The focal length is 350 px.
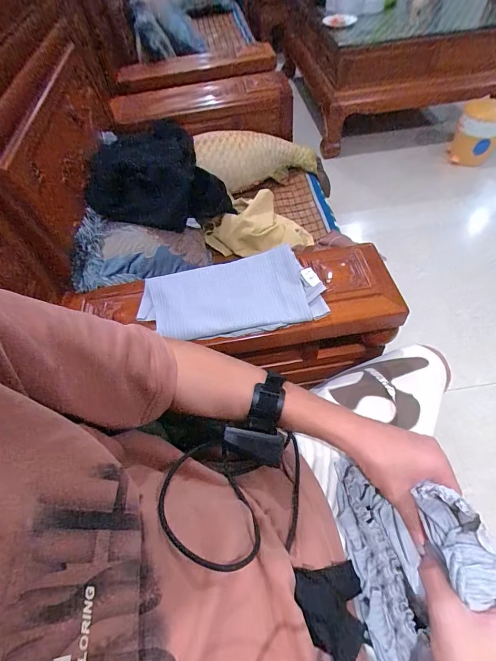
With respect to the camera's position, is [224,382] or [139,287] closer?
[224,382]

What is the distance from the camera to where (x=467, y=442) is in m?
1.033

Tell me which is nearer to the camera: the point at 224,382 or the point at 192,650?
the point at 192,650

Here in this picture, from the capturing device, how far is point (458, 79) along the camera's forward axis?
1.821m

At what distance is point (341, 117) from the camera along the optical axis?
5.934ft

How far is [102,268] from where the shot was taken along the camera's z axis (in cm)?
63.7

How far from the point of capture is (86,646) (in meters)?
0.220

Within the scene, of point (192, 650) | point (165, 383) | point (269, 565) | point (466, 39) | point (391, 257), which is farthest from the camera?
point (466, 39)

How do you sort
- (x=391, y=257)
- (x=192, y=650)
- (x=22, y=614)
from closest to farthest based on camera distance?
(x=22, y=614) → (x=192, y=650) → (x=391, y=257)

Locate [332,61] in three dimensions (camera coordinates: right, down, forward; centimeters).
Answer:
(45.9, -146.5, 188.0)

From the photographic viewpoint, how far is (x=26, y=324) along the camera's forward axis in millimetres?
252

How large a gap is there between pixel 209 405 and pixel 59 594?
0.214 metres

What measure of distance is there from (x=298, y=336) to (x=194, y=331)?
16.3 centimetres

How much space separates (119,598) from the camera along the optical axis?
0.241m

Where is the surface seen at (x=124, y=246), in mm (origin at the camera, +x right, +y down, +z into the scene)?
(-248, -168, 695)

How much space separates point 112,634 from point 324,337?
1.419 feet

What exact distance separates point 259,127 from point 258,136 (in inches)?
3.05

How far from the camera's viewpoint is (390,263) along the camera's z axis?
1.466 meters

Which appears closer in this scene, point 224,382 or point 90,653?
point 90,653

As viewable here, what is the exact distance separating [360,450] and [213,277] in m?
0.364

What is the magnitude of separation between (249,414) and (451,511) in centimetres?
22.9

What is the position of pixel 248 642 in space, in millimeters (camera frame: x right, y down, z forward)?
(0, 254, 282)

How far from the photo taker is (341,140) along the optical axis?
193.1 cm
